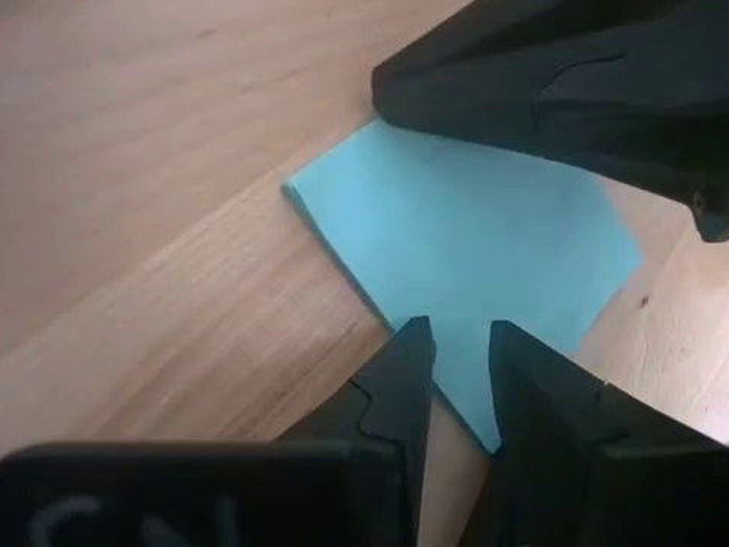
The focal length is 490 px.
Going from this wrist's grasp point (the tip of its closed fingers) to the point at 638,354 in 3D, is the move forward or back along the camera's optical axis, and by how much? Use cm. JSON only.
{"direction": "forward", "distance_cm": 3.0}

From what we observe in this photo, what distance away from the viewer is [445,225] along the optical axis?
11.3 centimetres

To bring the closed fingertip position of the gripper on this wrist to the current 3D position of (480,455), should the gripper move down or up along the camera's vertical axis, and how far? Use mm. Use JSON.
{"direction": "down", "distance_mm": 23}

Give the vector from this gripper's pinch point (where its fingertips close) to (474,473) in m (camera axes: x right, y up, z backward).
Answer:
(0.005, -0.027, -0.002)

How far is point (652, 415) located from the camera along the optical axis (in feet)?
0.204

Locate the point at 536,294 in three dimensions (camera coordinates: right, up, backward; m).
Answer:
(0.043, -0.005, -0.121)

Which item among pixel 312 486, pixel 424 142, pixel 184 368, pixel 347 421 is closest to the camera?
pixel 312 486

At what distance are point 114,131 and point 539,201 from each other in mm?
97

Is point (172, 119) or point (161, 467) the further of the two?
point (172, 119)

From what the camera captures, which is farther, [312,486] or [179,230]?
[179,230]

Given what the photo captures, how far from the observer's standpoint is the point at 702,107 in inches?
3.23

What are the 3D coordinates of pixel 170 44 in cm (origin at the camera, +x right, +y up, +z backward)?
(-3.5, 4.1, -9.2)

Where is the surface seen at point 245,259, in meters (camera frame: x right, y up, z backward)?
(-0.022, 0.003, -0.094)

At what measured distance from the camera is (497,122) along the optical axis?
0.101m

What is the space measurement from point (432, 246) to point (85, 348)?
68 mm

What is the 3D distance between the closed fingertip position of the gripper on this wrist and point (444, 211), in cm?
3.3

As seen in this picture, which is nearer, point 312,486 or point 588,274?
point 312,486

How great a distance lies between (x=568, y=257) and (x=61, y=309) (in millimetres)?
113

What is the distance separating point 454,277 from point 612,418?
5.5cm

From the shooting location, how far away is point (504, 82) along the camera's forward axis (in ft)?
0.312

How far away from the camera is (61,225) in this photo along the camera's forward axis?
0.083 metres

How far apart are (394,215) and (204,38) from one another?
50mm

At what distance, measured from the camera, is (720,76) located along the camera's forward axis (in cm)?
8.0

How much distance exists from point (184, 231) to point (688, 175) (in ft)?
0.317

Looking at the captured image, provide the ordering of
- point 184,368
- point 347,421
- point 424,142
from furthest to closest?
point 424,142
point 184,368
point 347,421

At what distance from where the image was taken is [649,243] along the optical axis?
14.5 cm

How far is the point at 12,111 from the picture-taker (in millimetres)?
82
